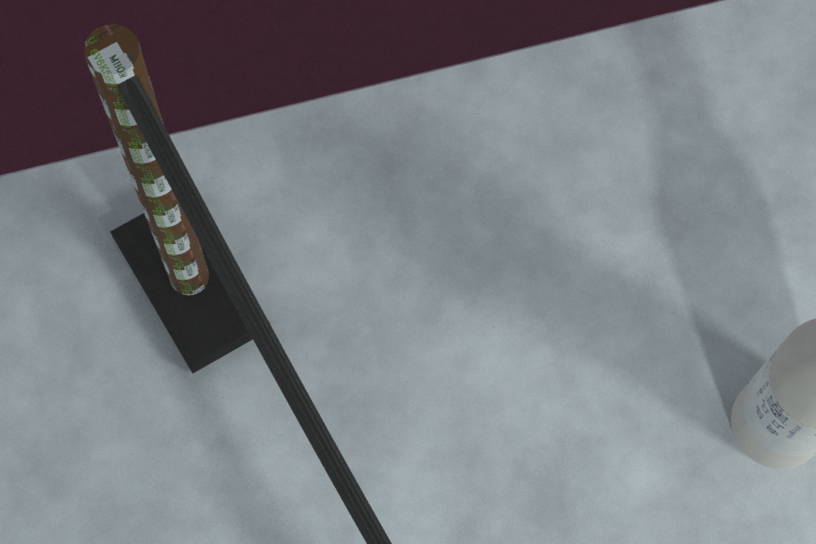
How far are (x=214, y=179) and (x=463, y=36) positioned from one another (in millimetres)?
680

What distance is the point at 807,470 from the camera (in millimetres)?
1099

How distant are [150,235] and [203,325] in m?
0.071

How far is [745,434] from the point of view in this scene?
42.52 inches

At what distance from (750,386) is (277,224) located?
1.053ft

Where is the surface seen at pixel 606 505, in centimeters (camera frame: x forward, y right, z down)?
(109.0, 12.4, 14.6)

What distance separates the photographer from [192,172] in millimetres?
1152

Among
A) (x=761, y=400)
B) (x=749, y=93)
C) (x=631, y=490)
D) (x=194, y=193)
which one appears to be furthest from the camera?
(x=749, y=93)

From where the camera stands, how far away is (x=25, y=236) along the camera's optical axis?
3.728ft

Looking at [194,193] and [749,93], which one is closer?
[194,193]

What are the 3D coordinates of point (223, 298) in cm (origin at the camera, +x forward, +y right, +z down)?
(111.0, -11.7, 1.7)

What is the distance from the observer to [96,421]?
1.101 meters

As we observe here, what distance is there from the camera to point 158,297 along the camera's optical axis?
1110mm

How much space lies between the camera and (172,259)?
1041 mm

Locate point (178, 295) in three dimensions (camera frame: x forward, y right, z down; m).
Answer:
(1.111, -0.146, 0.015)

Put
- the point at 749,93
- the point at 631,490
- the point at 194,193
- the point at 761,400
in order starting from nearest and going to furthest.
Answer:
the point at 194,193
the point at 761,400
the point at 631,490
the point at 749,93

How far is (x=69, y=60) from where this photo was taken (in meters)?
1.594

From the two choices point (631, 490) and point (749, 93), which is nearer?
point (631, 490)

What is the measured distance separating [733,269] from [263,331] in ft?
1.382

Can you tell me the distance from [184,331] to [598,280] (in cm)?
26.8

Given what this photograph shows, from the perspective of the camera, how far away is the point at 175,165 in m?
0.803

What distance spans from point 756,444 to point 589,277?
0.505ft
